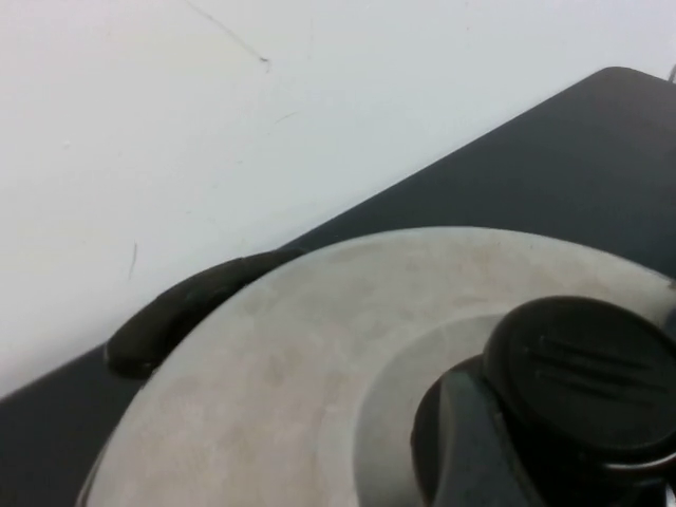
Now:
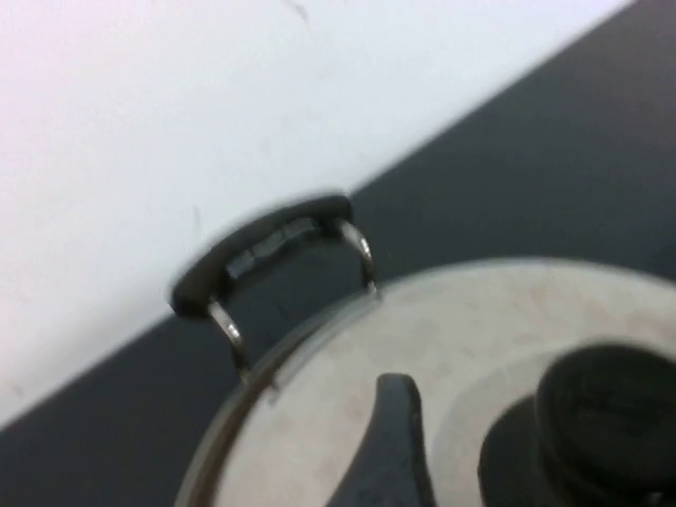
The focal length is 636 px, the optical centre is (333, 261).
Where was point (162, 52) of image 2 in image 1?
[127, 72]
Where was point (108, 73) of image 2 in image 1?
[66, 88]
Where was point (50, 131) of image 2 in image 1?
out of view
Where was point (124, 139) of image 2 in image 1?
[75, 159]
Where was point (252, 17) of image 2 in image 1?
[226, 47]
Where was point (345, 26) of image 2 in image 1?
[319, 68]
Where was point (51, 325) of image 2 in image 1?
out of view
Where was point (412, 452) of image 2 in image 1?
on the gripper
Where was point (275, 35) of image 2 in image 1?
[247, 68]
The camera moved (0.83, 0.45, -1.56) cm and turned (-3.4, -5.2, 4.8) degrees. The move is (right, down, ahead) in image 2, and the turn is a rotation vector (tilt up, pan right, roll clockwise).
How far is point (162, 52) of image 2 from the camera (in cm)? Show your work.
In image 1: (127, 72)
Lens distortion: small
Corrected for the turn = (127, 72) rotated by (3.4, 5.2, -4.8) degrees = (170, 51)
Disparity in x = 170 - 162 = 8 px, too small to triangulate
Depth by eye ~ 32.8 cm
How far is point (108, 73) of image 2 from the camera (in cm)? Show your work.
In image 1: (66, 88)
Lens distortion: small
Corrected for the turn = (66, 88) rotated by (3.4, 5.2, -4.8) degrees = (113, 74)
Disparity in x = 113 - 108 = 5 px, too small to triangulate
Depth by eye ~ 31.5 cm
